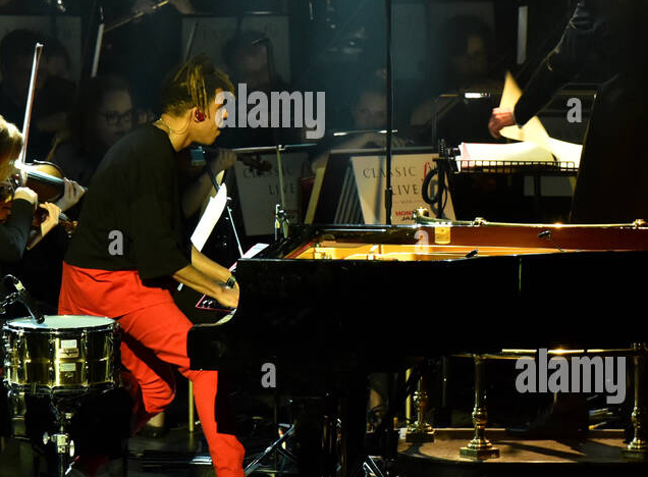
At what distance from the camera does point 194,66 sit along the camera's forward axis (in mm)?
10505

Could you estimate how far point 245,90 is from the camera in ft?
47.8

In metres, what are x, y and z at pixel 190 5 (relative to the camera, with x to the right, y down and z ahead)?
(-0.67, -1.17, 15.31)

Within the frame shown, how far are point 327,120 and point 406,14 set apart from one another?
0.67 meters

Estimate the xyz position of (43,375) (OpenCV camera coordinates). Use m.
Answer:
(-0.87, 0.42, 9.44)

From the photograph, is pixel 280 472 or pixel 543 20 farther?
pixel 543 20

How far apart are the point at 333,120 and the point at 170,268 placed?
5166mm

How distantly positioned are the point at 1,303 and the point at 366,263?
1.36 m

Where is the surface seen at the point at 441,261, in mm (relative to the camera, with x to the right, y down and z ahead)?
(354, 69, 9177)

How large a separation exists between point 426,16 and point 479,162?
4189mm

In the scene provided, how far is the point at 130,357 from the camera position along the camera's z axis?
1074 centimetres

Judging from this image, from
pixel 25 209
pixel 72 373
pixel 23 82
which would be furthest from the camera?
pixel 23 82

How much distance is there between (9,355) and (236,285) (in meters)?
0.74

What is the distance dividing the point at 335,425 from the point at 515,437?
1773 millimetres

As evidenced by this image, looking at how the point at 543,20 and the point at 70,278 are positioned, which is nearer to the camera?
the point at 70,278

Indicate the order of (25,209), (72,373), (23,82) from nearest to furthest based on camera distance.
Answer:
(72,373) → (25,209) → (23,82)

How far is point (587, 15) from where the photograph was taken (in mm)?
11658

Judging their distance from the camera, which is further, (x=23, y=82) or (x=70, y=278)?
(x=23, y=82)

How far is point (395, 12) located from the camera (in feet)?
50.7

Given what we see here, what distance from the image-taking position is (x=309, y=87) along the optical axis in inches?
606

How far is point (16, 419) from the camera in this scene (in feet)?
31.6

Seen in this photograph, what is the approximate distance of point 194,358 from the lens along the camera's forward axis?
9.19 m

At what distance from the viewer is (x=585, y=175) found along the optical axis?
38.1 ft
